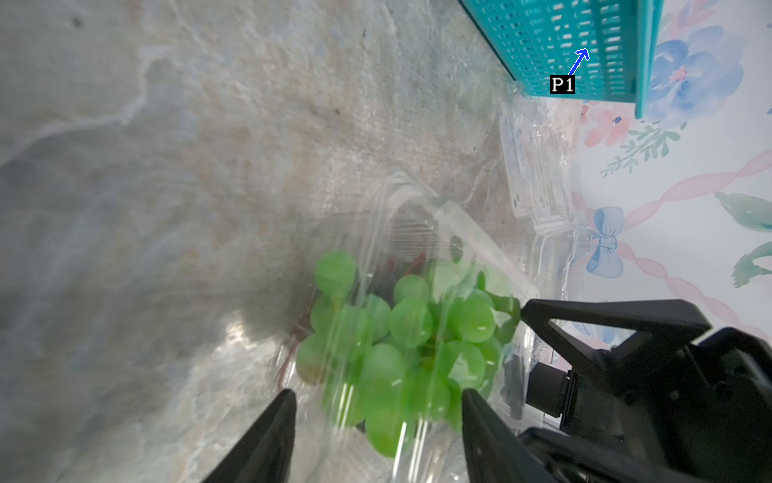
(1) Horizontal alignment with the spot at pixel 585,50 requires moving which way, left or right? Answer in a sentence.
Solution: For alignment with the spot at pixel 585,50, the direction of travel is right.
